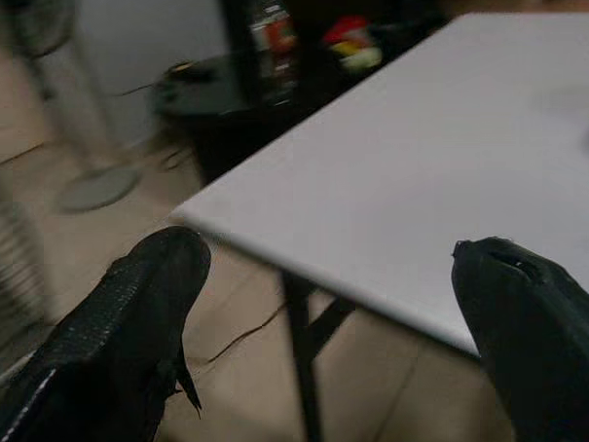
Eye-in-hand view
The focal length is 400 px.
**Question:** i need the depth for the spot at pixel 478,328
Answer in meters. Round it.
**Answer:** 0.09 m.

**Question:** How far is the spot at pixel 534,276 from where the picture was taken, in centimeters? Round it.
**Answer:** 7 cm.

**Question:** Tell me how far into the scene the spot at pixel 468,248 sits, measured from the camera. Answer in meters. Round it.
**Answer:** 0.10 m.

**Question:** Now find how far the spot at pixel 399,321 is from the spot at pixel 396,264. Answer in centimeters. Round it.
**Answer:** 5 cm.

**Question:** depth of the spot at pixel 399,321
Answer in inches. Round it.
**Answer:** 11 in.

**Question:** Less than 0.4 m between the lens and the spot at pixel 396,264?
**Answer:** Yes.

